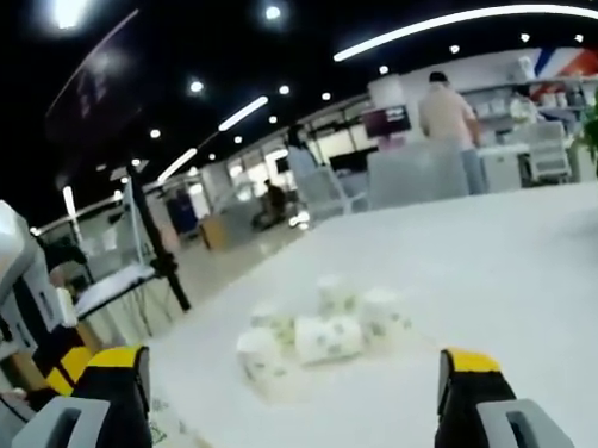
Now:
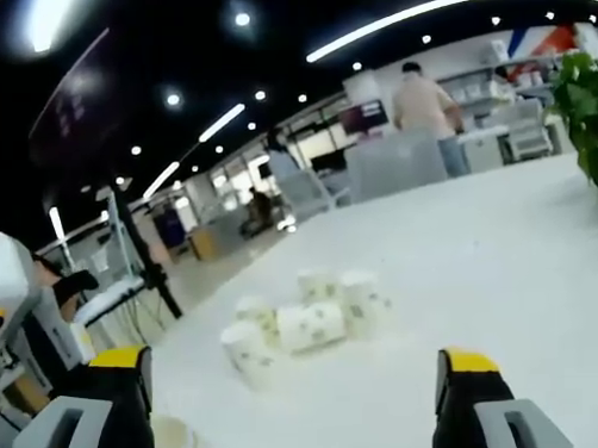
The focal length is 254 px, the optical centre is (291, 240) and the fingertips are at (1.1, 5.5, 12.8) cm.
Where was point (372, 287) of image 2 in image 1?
[393, 307]
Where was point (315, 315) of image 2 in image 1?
[333, 329]
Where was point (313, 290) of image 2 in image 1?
[333, 302]
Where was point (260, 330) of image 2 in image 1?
[275, 339]
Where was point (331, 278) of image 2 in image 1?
[351, 291]
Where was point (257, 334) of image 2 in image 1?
[273, 343]
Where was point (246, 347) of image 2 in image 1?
[262, 357]
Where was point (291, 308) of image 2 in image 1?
[309, 319]
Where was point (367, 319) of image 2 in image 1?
[387, 339]
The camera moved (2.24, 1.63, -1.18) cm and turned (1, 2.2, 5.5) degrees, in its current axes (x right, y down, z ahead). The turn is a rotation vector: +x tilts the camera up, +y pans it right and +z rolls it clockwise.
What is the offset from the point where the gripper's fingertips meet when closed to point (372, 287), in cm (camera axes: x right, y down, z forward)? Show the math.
Match in image 1: (393, 307)
Lens distortion: too large to triangulate
Depth by eye ≈ 28.5 cm
Right of the camera ≈ 9.5 cm
Down from the camera ≈ 5.6 cm
From the fingertips = (right, down, depth) − fingertips = (9.5, 5.6, 28.5) − (1.1, 5.5, 12.8) = (8.4, 0.1, 15.7) cm
Between the fingers? no
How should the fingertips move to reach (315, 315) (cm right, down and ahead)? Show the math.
Match in image 1: (333, 329)
Lens distortion: too large to triangulate
Depth by eye ≈ 31.2 cm
Right of the camera ≈ 2.9 cm
Down from the camera ≈ 9.5 cm
From the fingertips = (right, down, depth) − fingertips = (2.9, 9.5, 31.2) − (1.1, 5.5, 12.8) = (1.8, 4.0, 18.4) cm
Between the fingers? no
